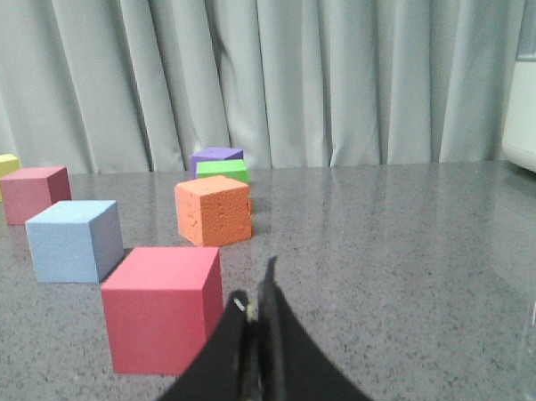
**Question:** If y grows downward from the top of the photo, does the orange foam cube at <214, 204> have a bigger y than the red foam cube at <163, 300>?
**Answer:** no

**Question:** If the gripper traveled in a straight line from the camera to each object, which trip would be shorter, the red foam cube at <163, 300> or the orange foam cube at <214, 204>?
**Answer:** the red foam cube

